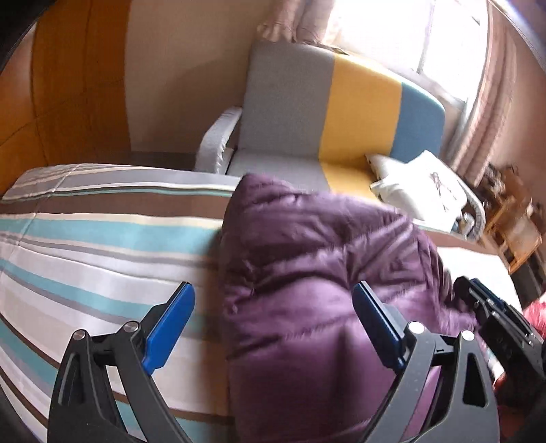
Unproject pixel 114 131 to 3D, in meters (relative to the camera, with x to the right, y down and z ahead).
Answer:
(-1.070, -0.653, 1.013)

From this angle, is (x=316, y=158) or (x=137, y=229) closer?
(x=137, y=229)

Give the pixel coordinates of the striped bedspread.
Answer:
(85, 245)

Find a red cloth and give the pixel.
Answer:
[534,313]

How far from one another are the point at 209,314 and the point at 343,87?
0.977 meters

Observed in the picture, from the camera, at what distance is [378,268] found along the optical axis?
13.8 cm

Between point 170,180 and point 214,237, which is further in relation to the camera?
point 170,180

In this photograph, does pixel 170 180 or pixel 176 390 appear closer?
pixel 176 390

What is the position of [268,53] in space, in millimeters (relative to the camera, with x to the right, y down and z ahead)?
(-20, -755, 681)

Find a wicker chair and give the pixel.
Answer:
[512, 222]

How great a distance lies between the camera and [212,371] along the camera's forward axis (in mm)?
139

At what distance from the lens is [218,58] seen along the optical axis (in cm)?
87.6

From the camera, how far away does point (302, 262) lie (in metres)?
0.140

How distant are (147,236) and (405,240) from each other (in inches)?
10.72

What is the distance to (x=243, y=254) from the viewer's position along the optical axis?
15.7 centimetres

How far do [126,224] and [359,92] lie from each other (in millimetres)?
992

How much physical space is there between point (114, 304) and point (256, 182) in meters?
0.193

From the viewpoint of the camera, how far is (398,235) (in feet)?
0.503

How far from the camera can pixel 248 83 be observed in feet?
2.468

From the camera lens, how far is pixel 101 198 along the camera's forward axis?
0.258 m

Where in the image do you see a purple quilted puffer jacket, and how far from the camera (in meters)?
[320,283], 0.130 meters
